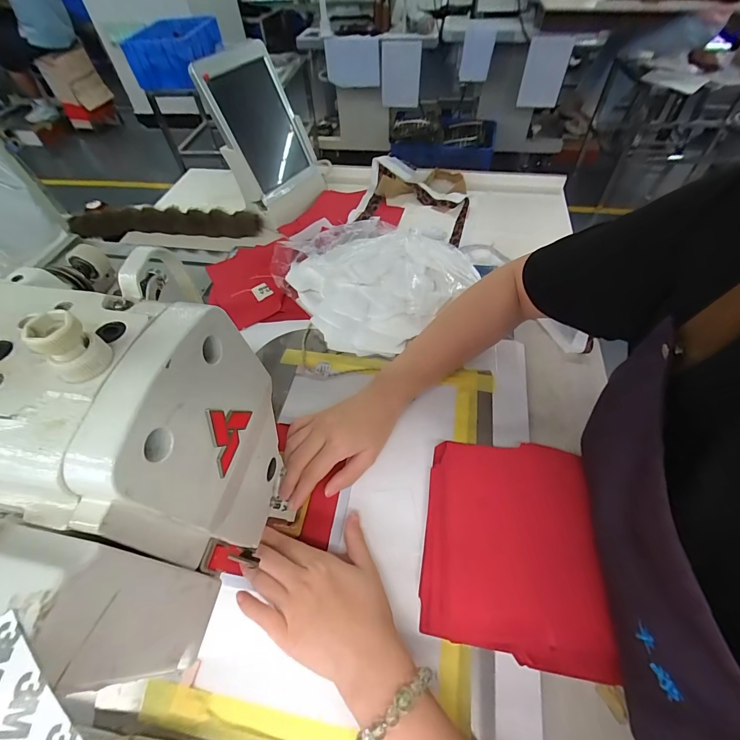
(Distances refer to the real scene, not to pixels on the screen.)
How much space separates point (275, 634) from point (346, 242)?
46.5cm

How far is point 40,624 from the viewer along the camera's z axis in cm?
10.9

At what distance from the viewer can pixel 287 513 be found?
14.14 inches

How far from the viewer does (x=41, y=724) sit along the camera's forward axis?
3.86 inches

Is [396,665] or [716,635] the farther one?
[396,665]

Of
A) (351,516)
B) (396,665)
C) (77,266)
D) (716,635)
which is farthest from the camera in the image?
(351,516)

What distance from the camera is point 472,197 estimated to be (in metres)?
0.720

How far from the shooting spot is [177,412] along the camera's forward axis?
0.513 feet

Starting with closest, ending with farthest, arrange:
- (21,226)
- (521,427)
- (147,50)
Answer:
(521,427)
(21,226)
(147,50)

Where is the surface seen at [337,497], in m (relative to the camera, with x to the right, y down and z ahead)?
(-0.032, 0.126, 0.364)

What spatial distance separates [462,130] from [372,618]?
9.397 ft

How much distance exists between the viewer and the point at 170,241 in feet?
2.205

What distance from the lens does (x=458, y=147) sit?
7.782ft

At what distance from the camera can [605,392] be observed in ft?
1.116

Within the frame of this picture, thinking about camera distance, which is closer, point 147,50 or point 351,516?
point 351,516

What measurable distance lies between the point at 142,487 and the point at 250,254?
524 mm

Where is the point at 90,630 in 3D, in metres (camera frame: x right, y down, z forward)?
(-0.097, 0.090, 0.128)

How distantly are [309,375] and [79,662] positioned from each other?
346 mm

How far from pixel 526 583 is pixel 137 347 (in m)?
0.319

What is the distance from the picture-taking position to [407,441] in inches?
15.85

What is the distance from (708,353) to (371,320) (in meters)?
0.342

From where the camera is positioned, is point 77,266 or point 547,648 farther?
point 547,648

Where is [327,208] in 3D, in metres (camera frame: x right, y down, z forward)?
(-0.080, -0.300, 0.687)
